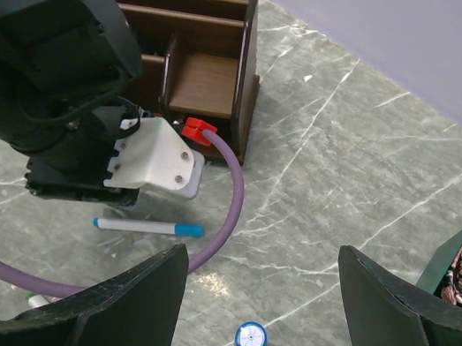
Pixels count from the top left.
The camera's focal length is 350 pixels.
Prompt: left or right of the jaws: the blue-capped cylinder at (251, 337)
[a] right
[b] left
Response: [b] left

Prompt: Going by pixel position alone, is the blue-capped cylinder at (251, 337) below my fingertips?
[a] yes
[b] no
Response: [a] yes

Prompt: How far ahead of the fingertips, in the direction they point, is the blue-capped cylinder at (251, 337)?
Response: 2.5 cm

